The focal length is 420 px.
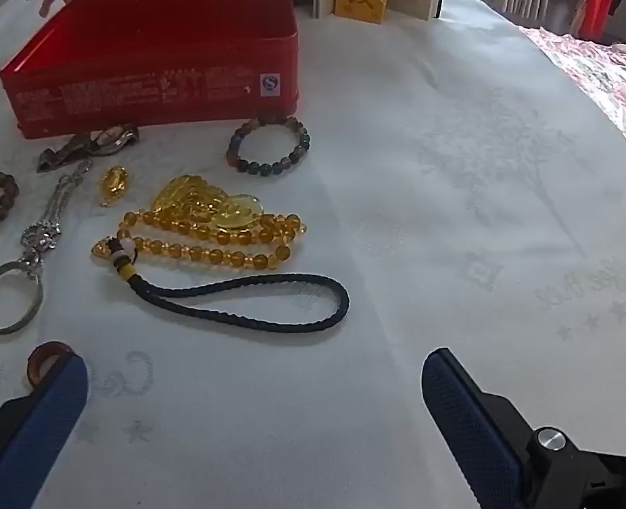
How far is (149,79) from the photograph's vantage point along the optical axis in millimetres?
271

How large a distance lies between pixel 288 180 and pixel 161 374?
5.87 inches

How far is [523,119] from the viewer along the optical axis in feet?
1.14

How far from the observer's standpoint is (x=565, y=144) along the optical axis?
1.083 feet

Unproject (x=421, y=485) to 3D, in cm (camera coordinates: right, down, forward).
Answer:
(5.0, 10.0, 15.7)

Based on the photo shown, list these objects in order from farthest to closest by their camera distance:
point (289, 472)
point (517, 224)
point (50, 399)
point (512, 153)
point (512, 153) > point (517, 224) > point (289, 472) > point (50, 399)

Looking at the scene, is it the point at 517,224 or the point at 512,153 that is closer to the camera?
the point at 517,224

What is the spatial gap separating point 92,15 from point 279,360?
473 millimetres

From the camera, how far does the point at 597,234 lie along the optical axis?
0.26m

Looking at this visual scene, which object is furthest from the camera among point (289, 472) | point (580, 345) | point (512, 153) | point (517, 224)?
point (512, 153)

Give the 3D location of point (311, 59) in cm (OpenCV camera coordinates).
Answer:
(0.3, -19.5, 38.4)

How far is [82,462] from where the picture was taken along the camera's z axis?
0.15 meters

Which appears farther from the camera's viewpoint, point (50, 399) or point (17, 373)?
point (17, 373)

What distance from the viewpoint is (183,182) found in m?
0.26

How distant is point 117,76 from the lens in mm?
263

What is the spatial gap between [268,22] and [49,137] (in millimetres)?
293

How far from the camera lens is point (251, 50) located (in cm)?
26.8

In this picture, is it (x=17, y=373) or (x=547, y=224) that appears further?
(x=547, y=224)

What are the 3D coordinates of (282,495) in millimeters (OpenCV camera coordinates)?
(-10, 101, 152)

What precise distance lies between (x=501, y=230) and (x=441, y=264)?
5.8cm

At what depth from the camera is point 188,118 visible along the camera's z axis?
0.30 m

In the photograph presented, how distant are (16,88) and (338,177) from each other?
26.5 centimetres

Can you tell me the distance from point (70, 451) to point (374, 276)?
17.8 cm
